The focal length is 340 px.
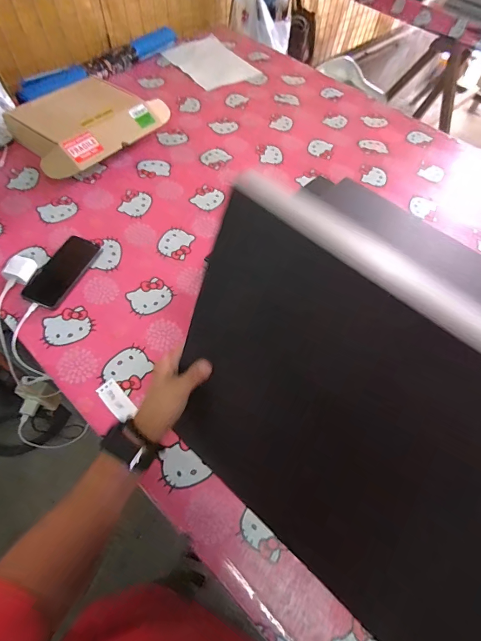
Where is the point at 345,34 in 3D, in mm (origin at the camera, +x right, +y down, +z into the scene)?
(604, -1647, 1972)

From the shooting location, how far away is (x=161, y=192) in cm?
81.0

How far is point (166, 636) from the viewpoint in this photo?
0.918 ft

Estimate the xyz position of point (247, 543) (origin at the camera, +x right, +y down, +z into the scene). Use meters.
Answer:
(0.009, 0.304, 0.466)

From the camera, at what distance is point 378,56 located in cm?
218.8

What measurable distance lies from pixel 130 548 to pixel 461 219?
996 millimetres

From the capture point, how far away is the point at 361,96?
1.097 m

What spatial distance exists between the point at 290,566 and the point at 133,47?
4.663ft

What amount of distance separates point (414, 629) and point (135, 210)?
2.793ft

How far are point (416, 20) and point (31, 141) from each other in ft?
5.945

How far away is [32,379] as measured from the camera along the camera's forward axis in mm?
654

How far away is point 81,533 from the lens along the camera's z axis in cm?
34.7

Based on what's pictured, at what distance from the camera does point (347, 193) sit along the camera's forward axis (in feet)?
2.469

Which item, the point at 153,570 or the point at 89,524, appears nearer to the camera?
the point at 89,524

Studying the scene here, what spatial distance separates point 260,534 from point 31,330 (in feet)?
1.642

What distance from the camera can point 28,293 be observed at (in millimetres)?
635

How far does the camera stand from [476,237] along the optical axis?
2.595 feet

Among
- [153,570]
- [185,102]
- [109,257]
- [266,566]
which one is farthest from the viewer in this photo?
[185,102]

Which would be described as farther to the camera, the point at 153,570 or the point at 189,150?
the point at 189,150

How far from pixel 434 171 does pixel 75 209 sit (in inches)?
35.68

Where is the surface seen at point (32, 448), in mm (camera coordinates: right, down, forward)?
(-827, 509, 1362)

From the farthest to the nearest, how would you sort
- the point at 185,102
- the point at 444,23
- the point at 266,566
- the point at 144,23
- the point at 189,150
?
the point at 444,23 > the point at 144,23 > the point at 185,102 > the point at 189,150 > the point at 266,566

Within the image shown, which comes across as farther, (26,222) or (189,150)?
(189,150)
